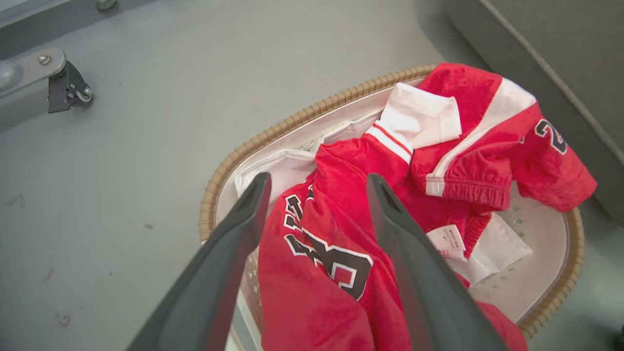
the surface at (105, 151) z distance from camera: 33.7 cm
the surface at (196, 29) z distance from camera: 40.5 cm
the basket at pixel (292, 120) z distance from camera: 20.6 cm
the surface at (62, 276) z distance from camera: 28.9 cm
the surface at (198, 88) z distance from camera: 37.4 cm
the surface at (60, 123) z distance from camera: 34.3 cm
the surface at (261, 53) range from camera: 39.9 cm
